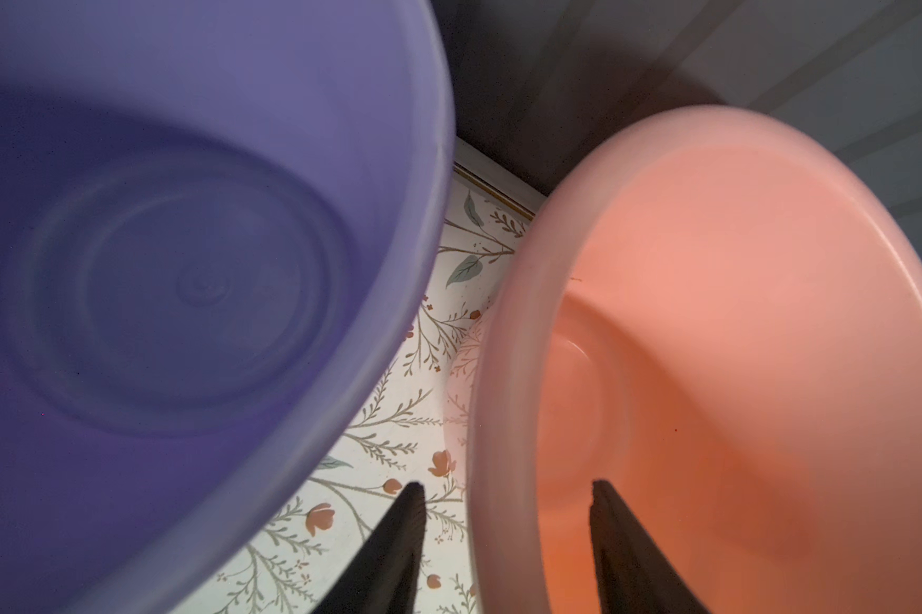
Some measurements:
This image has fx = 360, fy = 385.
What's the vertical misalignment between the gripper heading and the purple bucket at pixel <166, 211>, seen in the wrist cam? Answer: Go 3.8 centimeters up.
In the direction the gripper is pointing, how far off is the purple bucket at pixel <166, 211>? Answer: Still 14.1 centimeters.
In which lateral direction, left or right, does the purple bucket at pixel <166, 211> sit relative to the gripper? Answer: The purple bucket at pixel <166, 211>? left.
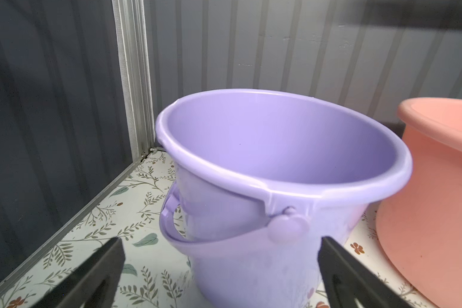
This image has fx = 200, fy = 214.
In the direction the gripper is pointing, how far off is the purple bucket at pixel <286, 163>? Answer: Still 17.6 centimeters.
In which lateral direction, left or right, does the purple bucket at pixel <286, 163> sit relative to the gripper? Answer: The purple bucket at pixel <286, 163>? right.
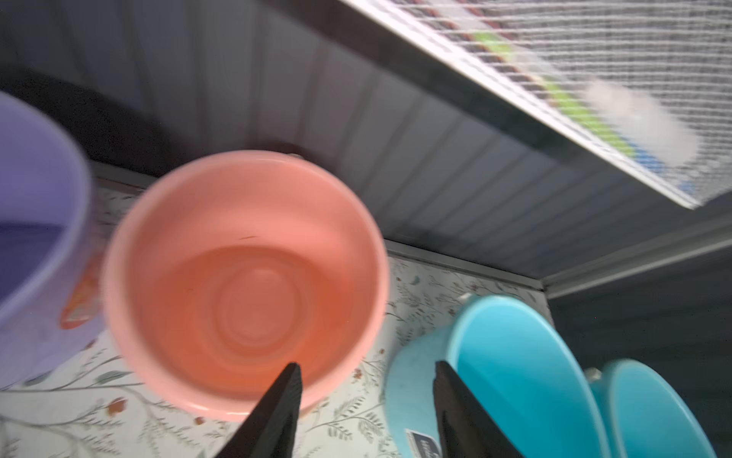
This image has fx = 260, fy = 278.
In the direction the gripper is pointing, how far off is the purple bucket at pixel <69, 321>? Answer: Still 9.9 centimeters.
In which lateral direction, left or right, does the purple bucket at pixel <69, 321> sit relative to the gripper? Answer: The purple bucket at pixel <69, 321>? left.
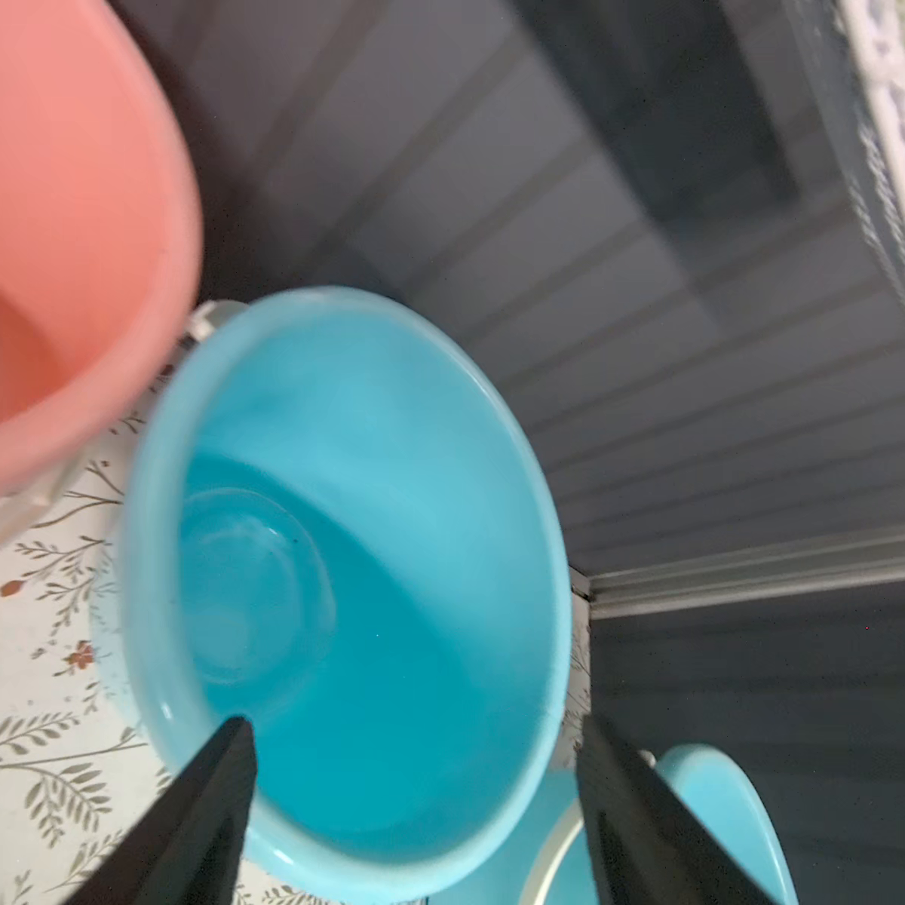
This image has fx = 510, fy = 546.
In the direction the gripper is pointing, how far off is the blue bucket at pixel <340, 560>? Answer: Still 22.5 centimeters.
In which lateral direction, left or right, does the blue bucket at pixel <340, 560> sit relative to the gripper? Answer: The blue bucket at pixel <340, 560>? left.
